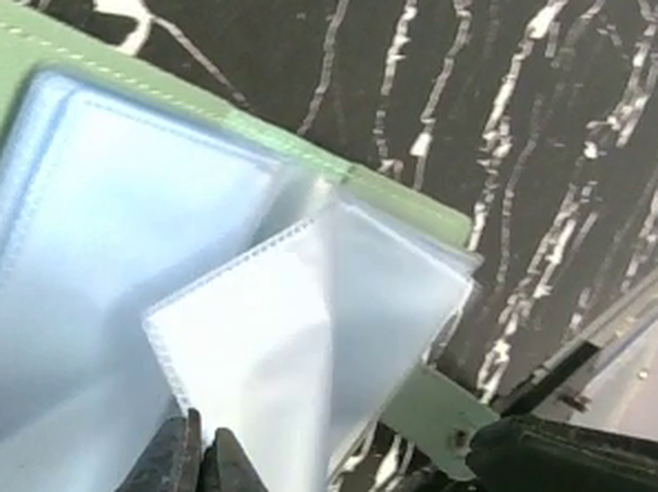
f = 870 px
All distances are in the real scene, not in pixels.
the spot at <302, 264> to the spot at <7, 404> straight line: 7.0 cm
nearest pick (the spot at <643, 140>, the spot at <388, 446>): The spot at <388, 446>
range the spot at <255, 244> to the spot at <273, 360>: 2.6 cm
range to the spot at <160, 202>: 14.6 cm
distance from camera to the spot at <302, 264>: 18.4 cm
